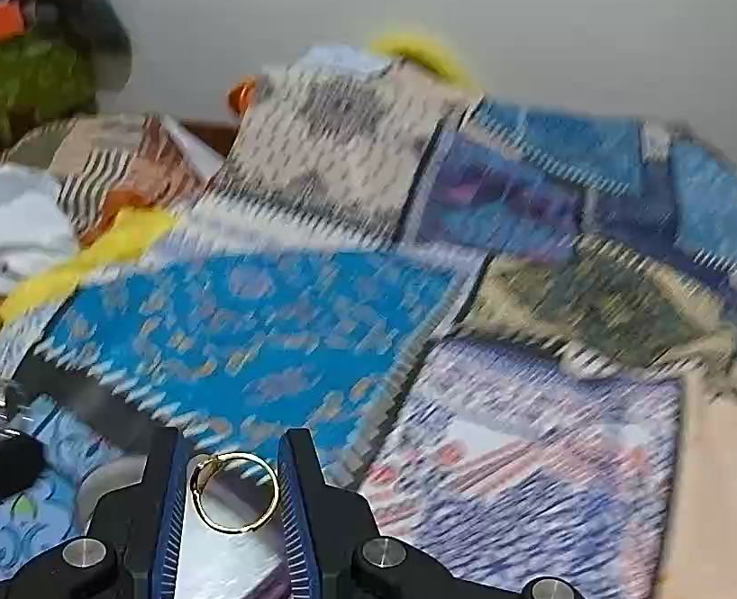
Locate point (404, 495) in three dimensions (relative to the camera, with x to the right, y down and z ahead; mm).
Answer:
(21, 98, 271)

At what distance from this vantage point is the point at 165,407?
283mm

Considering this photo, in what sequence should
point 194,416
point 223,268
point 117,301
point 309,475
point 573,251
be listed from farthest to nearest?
1. point 573,251
2. point 223,268
3. point 117,301
4. point 194,416
5. point 309,475

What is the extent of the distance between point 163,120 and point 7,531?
0.886m

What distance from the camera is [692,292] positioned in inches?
18.12

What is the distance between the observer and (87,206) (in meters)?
0.847

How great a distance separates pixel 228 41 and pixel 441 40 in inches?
23.61

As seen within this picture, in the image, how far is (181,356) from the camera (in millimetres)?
312

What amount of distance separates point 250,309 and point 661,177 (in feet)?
1.963

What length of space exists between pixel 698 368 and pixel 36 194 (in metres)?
0.959

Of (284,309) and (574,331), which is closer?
(284,309)

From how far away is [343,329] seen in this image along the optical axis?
0.360 meters

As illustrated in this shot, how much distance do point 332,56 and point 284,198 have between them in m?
0.269

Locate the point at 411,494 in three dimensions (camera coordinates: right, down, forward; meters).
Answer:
(0.025, 0.097, 0.272)

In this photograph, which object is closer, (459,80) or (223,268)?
(223,268)

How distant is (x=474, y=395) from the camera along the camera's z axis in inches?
12.63

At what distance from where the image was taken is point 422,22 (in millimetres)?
1309

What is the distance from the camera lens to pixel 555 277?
0.453 meters

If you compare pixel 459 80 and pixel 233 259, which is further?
pixel 459 80

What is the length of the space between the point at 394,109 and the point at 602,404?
1.443 ft

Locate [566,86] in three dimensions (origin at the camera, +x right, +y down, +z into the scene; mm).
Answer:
(542, -537, 1319)

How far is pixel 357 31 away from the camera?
53.46 inches

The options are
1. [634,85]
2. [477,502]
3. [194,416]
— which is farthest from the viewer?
[634,85]
